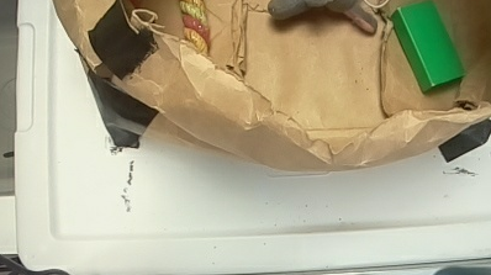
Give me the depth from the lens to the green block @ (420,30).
277 millimetres

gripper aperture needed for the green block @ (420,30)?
32 millimetres

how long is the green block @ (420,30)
60 millimetres

